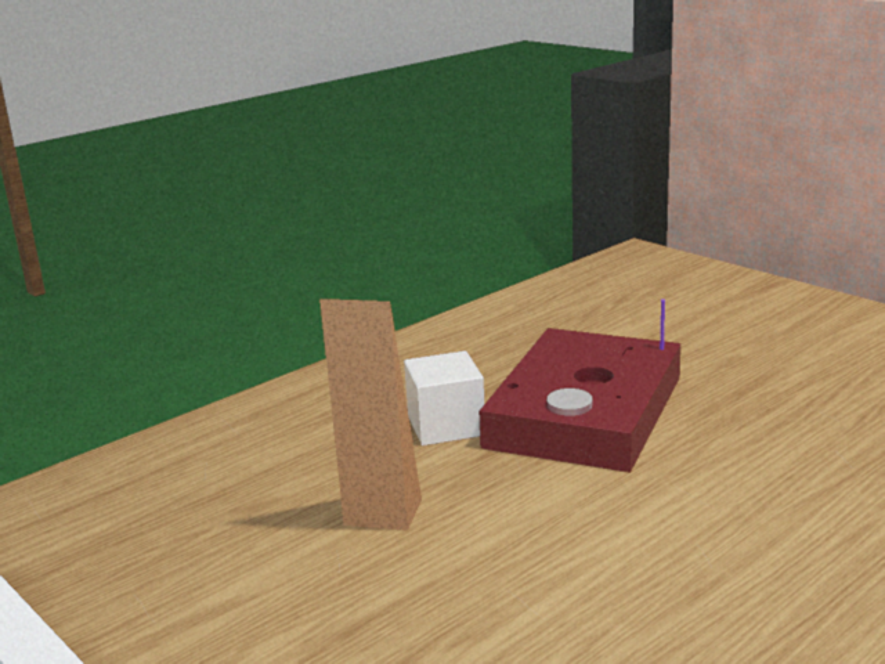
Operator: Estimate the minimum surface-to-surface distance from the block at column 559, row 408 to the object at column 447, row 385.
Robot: about 0.4 cm
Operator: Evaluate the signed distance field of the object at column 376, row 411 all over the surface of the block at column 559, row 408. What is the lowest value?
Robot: about 9.6 cm
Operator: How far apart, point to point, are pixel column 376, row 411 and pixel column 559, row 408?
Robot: about 19.4 cm
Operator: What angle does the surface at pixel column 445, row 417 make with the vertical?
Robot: about 0 deg
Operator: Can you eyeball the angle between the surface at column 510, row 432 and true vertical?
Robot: about 0 deg
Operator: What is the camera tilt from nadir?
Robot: about 67 deg
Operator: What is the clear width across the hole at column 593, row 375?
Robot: about 3.7 cm
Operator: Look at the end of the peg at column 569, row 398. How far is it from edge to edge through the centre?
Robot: about 4.0 cm
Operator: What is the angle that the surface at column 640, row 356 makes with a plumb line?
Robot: about 90 deg
